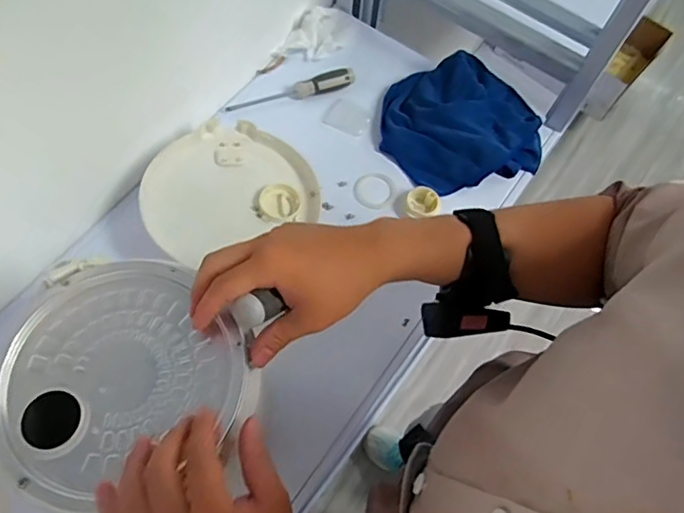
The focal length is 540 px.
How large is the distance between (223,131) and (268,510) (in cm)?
48.2

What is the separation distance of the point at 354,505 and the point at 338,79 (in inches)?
45.23

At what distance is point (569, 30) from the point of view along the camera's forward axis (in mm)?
738

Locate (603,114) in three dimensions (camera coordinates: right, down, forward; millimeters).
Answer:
(856, -468, 1771)

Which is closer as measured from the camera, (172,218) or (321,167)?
(172,218)

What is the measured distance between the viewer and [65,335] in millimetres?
425

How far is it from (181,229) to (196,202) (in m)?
0.043

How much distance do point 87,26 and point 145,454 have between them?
582 mm

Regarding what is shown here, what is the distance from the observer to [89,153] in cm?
75.5

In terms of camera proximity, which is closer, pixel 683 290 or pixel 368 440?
pixel 683 290

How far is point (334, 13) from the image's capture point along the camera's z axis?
0.834 m

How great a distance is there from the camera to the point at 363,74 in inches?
31.91

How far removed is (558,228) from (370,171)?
0.333m

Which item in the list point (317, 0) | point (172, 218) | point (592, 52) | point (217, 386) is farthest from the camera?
point (317, 0)

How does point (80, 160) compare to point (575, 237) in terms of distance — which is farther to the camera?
point (80, 160)

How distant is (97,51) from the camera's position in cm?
72.9

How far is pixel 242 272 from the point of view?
39.0 cm

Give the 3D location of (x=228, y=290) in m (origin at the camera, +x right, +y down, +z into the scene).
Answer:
(-0.083, 0.025, 0.396)

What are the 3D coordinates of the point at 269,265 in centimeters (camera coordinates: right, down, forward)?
(-5.2, 0.7, 38.7)

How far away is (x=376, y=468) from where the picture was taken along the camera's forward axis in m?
1.473

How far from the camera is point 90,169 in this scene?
0.761 meters

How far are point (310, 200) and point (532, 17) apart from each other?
40.4 centimetres

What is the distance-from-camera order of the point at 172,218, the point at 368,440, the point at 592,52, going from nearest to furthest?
1. the point at 172,218
2. the point at 592,52
3. the point at 368,440
